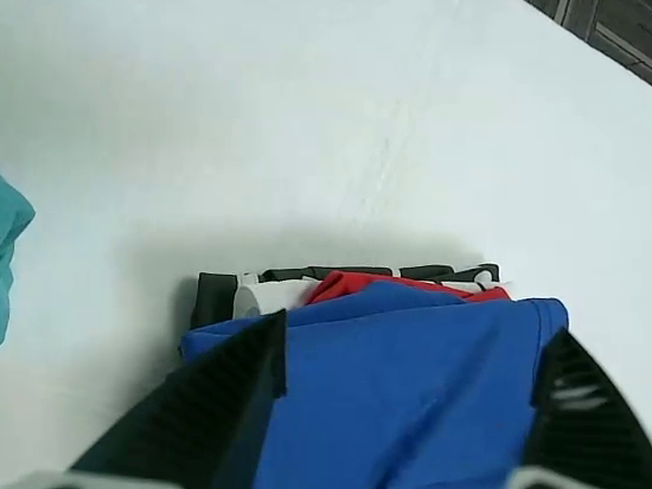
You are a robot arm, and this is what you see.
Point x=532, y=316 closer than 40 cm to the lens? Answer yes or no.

Yes

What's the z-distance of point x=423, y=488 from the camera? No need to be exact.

20 cm

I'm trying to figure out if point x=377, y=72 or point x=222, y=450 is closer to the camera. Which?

Point x=222, y=450

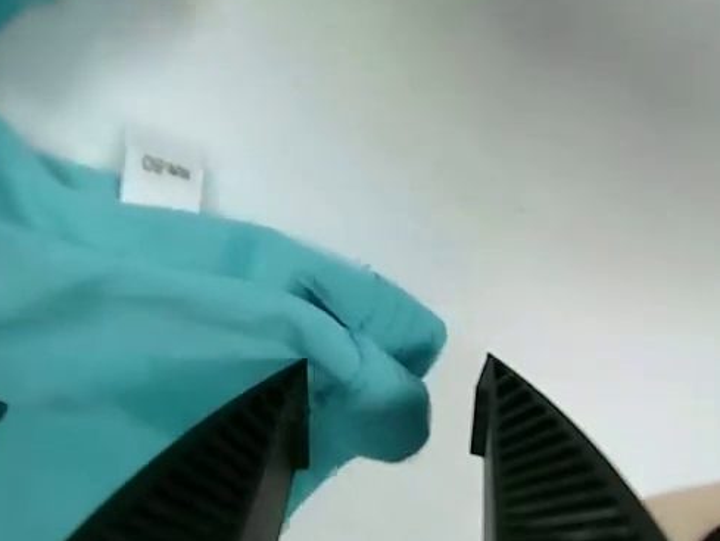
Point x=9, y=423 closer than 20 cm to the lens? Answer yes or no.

Yes

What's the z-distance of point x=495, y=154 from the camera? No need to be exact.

15 cm

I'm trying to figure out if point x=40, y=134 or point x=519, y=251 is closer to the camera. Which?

Point x=40, y=134

